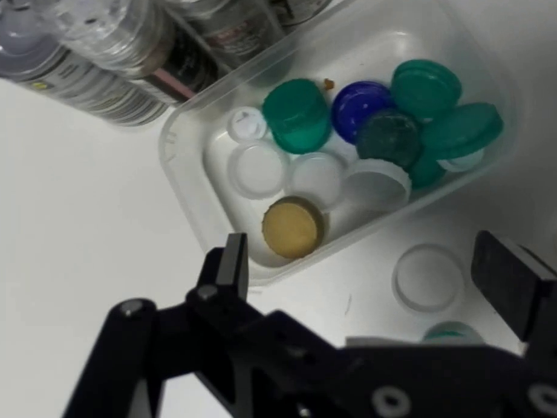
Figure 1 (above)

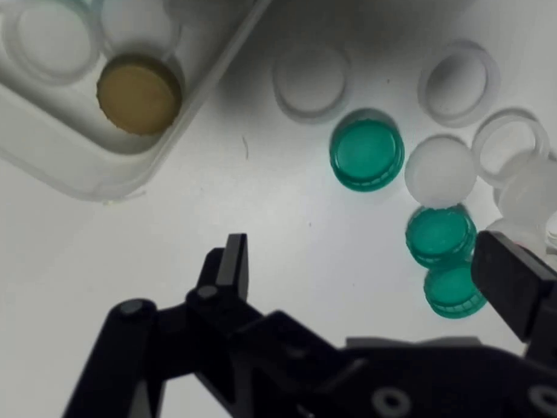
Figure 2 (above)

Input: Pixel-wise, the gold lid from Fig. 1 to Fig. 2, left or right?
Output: Left.
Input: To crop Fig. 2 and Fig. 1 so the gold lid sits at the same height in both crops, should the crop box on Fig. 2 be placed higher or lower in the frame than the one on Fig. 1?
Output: Higher.
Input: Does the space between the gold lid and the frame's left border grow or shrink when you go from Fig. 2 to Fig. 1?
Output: Grow.
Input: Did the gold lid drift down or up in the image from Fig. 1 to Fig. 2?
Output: Up.
